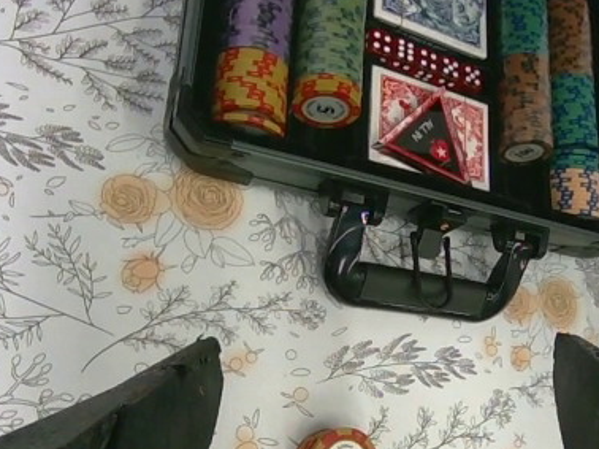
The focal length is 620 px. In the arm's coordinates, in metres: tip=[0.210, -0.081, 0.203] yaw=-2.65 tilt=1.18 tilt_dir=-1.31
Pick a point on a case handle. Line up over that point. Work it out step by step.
Case handle: at (423, 278)
Where the gripper would land: (193, 394)
Gap right in the image ≈ 0.127 m
Gap up in the image ≈ 0.072 m
Image right, in the arm's axes = (cos(yaw), sin(yaw)) = (cos(-2.65), sin(-2.65)) = (-0.882, -0.472)
Image up, in the arm's axes = (-sin(yaw), cos(yaw)) = (0.472, -0.882)
Move = gap right * image right + gap up * image up = 0.127 * (-0.882, -0.472) + 0.072 * (0.472, -0.882) = (-0.078, -0.123) m
Target = tip + move = (0.210, -0.081) + (-0.078, -0.123) = (0.132, -0.204) m
Distance to move = sqrt((-0.078)^2 + (-0.123)^2) = 0.146 m
Lined up to begin with (within 0.02 m)? 0.146 >= 0.02, so no
